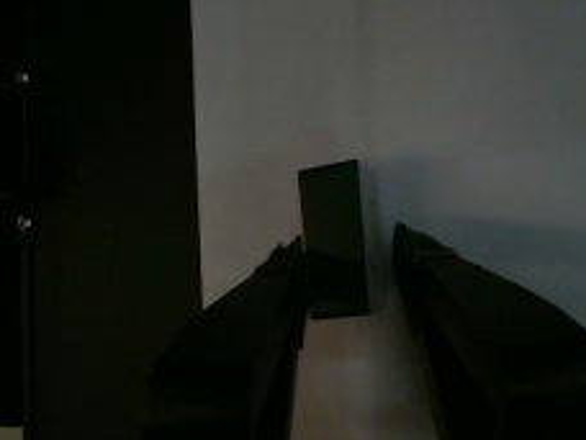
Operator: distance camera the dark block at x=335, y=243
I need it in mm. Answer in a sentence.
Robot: The dark block at x=335, y=243 is at a depth of 122 millimetres.
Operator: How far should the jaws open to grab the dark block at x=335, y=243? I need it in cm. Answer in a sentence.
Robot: The real width of the dark block at x=335, y=243 is roughly 1.8 centimetres.
